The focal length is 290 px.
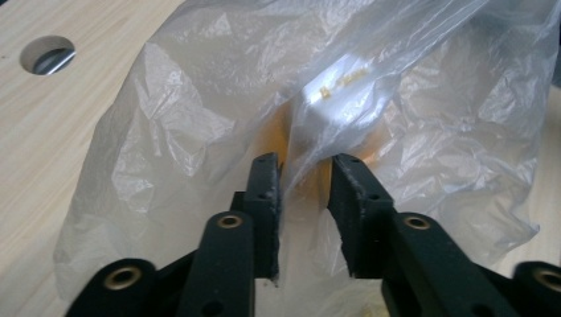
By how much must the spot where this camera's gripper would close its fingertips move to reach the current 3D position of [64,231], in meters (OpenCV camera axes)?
(-0.179, 0.050, 0.109)

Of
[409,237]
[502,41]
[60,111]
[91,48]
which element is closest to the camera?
[409,237]

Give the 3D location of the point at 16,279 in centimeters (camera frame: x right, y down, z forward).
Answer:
(-19.5, 8.9, 21.1)

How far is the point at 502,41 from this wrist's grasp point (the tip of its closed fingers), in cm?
19.8

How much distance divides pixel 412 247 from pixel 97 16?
379 millimetres

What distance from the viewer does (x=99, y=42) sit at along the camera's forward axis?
297 mm

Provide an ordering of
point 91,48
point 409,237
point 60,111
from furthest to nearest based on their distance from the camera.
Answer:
point 91,48 → point 60,111 → point 409,237

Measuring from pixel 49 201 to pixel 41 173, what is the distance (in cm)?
2.7

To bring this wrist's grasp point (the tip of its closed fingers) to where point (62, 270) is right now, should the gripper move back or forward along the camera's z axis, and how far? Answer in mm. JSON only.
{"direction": "forward", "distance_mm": 99}

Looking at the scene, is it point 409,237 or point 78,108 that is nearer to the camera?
point 409,237

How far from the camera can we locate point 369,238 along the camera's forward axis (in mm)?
76

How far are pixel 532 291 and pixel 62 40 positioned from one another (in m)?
0.396

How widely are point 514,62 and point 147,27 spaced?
0.339 meters

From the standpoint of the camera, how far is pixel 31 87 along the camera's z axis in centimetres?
27.0

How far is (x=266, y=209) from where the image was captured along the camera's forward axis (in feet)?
0.247

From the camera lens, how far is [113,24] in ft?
1.007

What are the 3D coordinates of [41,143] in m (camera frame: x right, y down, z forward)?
(-0.210, -0.014, 0.251)

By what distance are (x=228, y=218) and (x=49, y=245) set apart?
230 millimetres

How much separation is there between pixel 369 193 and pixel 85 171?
9.64 inches

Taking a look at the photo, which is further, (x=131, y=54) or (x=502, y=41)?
(x=131, y=54)

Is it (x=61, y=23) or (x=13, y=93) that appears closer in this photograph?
(x=13, y=93)

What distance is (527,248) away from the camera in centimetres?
25.1

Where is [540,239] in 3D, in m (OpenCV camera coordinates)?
(0.233, 0.073, 0.256)

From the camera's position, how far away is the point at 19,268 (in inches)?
8.39

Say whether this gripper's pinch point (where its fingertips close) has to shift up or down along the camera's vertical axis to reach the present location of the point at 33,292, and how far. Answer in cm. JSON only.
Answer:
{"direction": "down", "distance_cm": 9.0}

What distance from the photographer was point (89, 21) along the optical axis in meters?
0.306

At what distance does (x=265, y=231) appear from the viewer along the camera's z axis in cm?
7.7
